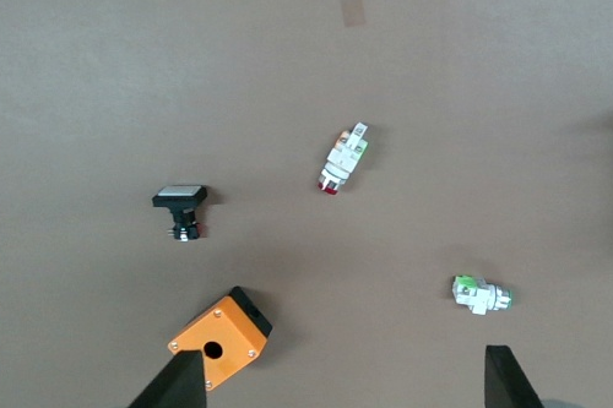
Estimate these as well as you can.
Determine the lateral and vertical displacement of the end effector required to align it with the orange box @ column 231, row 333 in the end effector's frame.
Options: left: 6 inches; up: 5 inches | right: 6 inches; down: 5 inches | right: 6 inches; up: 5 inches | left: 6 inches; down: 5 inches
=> left: 6 inches; down: 5 inches
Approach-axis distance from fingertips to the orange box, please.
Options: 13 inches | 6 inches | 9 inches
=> 13 inches
